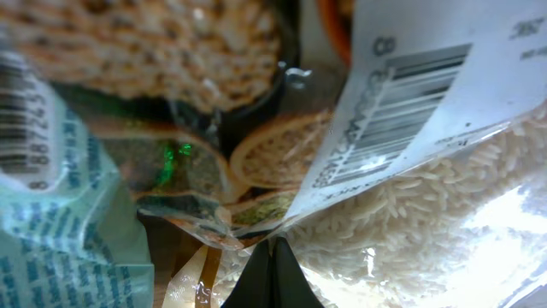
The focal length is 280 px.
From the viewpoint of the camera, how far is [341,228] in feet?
0.30

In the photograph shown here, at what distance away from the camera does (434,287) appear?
0.326 ft

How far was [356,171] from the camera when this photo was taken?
6.7 centimetres

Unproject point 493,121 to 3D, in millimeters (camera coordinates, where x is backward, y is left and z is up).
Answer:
(-66, -53, 8)

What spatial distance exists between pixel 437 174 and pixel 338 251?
1.58 inches

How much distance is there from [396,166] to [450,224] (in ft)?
0.12

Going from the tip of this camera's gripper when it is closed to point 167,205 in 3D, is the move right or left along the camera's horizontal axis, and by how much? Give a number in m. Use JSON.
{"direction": "left", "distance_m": 0.024}

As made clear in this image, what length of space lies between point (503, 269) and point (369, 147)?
82 mm

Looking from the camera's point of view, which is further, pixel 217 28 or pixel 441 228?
pixel 441 228

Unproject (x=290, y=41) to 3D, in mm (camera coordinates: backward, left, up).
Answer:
(-42, -2, 17)

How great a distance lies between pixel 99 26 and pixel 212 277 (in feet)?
0.27

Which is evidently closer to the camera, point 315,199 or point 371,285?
point 315,199

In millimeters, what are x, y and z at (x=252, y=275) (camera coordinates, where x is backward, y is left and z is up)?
(-68, 5, -30)

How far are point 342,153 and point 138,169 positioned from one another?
1.68 inches

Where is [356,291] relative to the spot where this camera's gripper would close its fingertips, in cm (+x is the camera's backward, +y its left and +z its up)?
(-0.7, -3.1, -1.7)

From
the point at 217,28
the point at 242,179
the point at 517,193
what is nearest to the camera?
the point at 217,28

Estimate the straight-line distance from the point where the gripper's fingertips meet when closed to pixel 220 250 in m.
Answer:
0.02

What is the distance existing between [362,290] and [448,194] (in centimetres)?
4.6

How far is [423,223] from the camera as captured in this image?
0.289 feet

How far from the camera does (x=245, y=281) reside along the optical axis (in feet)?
0.21

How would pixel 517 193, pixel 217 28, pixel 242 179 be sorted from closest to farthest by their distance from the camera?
pixel 217 28
pixel 242 179
pixel 517 193

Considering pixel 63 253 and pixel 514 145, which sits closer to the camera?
pixel 63 253

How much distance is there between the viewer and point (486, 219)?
0.283ft

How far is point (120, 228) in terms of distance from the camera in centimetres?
6.2

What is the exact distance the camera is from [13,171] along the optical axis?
0.154 feet

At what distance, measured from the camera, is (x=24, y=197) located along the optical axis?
50mm
